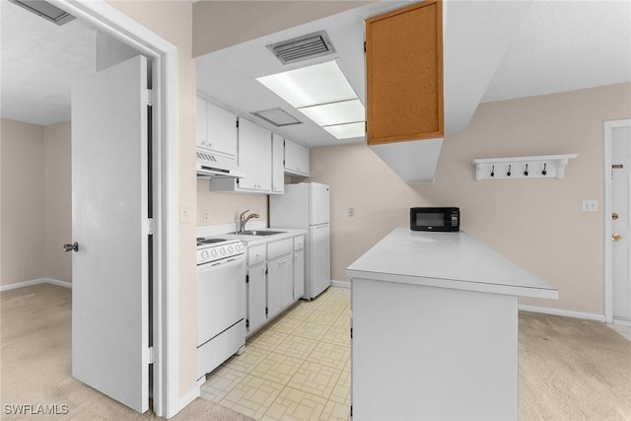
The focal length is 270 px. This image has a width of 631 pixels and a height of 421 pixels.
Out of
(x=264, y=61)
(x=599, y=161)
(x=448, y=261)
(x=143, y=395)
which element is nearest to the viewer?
(x=448, y=261)

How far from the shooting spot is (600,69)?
2422 mm

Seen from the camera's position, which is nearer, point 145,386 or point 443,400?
point 443,400

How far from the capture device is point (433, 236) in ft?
7.97

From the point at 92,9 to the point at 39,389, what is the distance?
2.28 meters

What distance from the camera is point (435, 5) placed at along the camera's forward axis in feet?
3.99

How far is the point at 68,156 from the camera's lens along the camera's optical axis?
157 inches

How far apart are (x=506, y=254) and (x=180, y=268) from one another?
3381 mm

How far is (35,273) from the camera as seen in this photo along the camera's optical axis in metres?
4.12

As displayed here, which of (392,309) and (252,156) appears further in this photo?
(252,156)

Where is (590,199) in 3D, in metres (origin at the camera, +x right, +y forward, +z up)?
(2.86, 2.80, 0.11)

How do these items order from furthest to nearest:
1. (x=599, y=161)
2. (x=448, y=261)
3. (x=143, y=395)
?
(x=599, y=161), (x=143, y=395), (x=448, y=261)

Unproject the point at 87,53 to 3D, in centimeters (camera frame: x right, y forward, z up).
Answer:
(-194, 229, 134)

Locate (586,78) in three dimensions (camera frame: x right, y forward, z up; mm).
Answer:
(2607, 2584, 1273)

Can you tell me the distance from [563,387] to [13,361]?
13.1 feet

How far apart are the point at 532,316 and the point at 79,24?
189 inches

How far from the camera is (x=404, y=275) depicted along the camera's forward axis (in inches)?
39.6

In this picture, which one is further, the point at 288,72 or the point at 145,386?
the point at 288,72

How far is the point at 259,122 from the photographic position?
3.03m

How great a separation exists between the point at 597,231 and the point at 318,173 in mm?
3323

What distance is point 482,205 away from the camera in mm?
3205

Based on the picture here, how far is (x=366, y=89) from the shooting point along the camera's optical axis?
1.32m

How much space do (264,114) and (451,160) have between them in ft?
7.56
